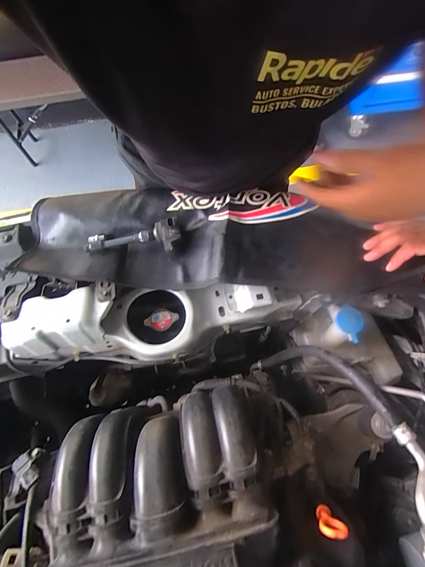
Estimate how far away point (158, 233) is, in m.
0.467
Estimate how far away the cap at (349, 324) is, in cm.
48.5
